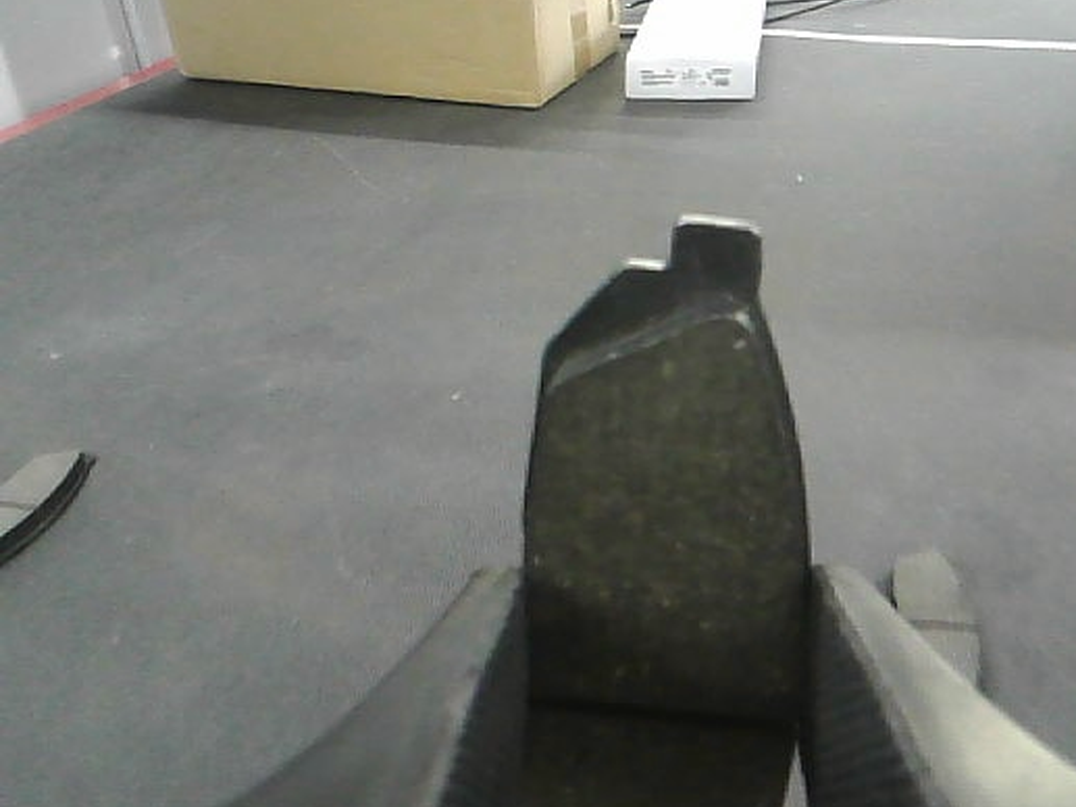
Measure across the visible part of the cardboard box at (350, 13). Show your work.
Actual span ~ 50.9 cm
Opposite edges: (167, 13), (617, 13)
Span in the image = 617 - 167 = 450 px
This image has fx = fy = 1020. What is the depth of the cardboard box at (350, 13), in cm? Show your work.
Depth = focal length * actual span / span in the image = 1020 * 50.9 / 450 = 115.4 cm
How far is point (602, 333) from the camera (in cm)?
12.2
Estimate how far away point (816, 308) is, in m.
0.715
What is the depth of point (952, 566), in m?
0.491
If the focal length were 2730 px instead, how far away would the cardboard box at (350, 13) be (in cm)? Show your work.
Depth = focal length * actual span / span in the image = 2730 * 50.9 / 450 = 308.8 cm
